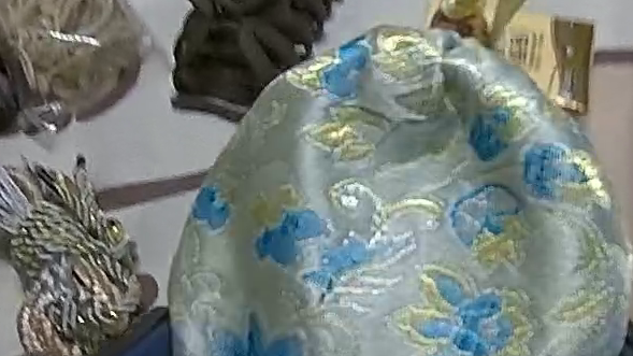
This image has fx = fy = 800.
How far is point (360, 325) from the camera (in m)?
0.117
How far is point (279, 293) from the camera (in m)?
0.120
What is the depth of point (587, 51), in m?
0.332
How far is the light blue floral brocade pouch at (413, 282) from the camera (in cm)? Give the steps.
Actual size: about 7.5 cm
Edges: (172, 266), (629, 298)
Apparent size = sqrt((629 - 172)^2 + (298 - 266)^2) = 458 px
Distance = focal length * actual size / apparent size = 800 * 7.5 / 458 = 13.1 cm
